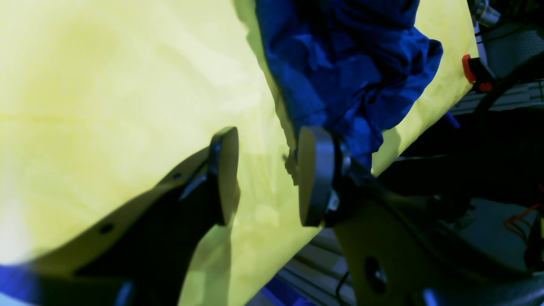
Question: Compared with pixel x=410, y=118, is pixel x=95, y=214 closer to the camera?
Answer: yes

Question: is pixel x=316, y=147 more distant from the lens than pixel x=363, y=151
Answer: no

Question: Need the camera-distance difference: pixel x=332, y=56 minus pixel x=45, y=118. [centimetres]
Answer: 8.6cm

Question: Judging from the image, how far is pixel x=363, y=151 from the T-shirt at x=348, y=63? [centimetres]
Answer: 8.1cm

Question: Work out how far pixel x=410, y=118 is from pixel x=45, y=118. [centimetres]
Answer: 38.9cm

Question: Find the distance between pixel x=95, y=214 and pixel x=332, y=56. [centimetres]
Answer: 20.8cm

